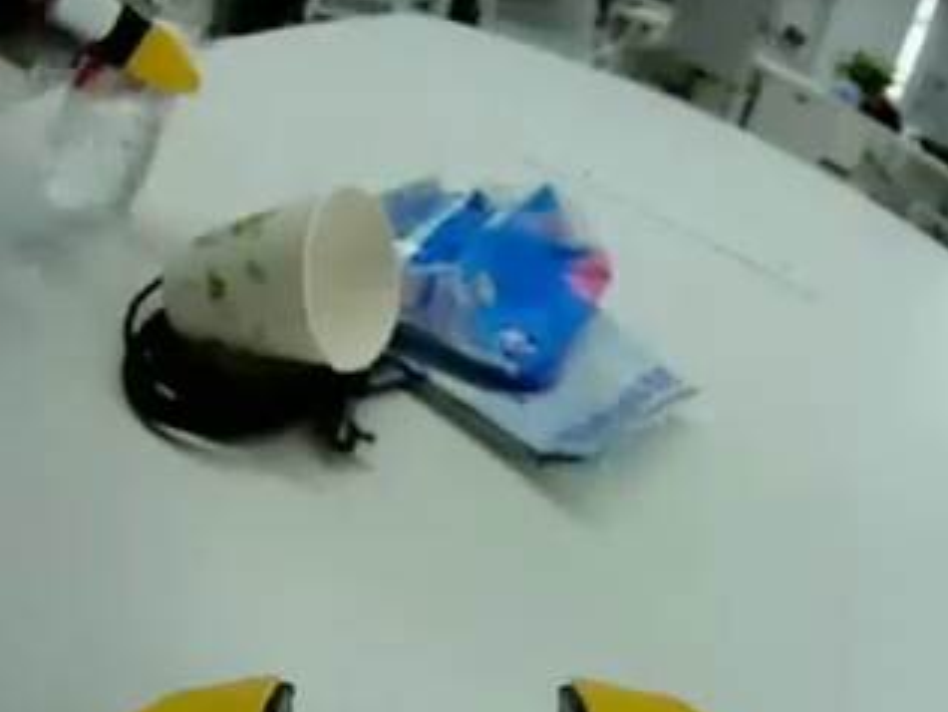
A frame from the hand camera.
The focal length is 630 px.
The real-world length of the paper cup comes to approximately 0.096 meters.
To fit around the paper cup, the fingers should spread 0.056 meters.
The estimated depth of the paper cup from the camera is 0.217 meters.
